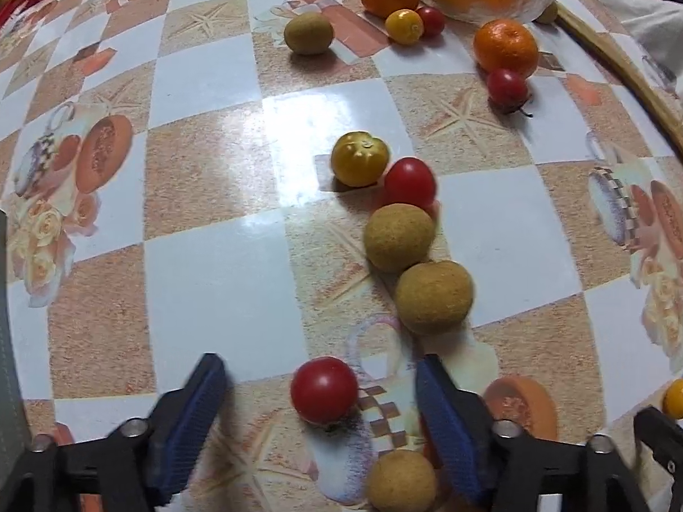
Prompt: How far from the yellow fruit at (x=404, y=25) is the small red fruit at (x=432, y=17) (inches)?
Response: 1.0 inches.

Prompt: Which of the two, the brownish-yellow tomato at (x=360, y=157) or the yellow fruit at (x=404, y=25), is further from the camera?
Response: The yellow fruit.

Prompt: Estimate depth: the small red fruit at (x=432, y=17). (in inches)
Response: 6.3 inches.

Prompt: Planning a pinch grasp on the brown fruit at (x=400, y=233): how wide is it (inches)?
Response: 1.0 inches.

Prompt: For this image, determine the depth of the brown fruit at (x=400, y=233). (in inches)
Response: 4.6 inches.

